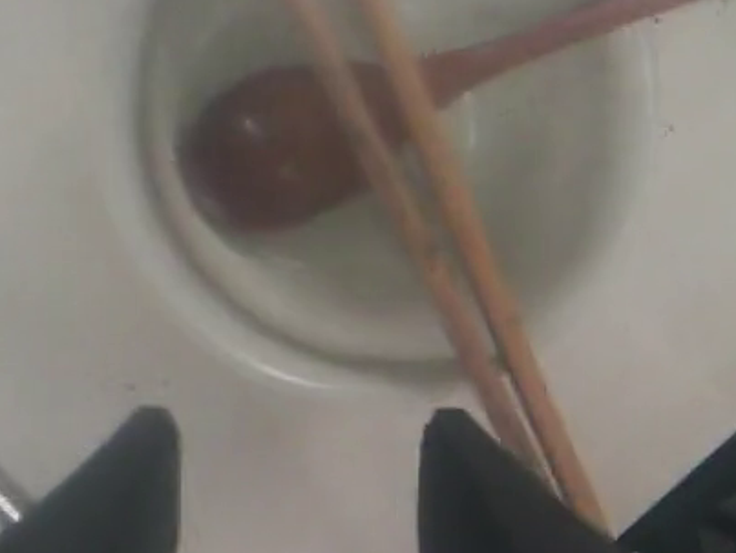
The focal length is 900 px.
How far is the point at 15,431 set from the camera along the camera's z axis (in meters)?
0.236

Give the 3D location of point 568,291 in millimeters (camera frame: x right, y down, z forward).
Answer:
(52, 4, 240)

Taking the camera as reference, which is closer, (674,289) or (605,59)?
(605,59)

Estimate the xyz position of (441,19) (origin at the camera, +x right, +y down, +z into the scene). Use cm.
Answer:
(2.0, -7.0, 24.3)

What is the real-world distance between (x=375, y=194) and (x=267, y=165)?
0.038 m

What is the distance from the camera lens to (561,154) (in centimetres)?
24.7

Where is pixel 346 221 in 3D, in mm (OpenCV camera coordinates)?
(-6, -15, 244)

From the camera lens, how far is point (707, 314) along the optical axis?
0.285 meters

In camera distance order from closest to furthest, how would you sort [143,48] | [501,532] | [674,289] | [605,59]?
[501,532]
[143,48]
[605,59]
[674,289]

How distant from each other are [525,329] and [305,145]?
3.10 inches

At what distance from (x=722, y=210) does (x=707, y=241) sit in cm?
1.0

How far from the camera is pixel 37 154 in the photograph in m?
0.228

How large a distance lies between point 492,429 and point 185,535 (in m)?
0.091

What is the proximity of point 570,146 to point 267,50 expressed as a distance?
8.6cm

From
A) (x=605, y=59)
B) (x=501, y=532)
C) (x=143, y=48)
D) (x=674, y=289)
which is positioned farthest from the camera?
(x=674, y=289)

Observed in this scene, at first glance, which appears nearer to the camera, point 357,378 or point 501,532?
point 501,532

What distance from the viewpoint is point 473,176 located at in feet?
0.826

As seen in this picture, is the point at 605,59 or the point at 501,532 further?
the point at 605,59

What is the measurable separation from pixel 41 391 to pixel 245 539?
71 mm

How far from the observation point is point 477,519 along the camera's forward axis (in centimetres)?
9.4

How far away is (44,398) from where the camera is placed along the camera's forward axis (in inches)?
9.33

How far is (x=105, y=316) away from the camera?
0.238m

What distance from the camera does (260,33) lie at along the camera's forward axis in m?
0.234
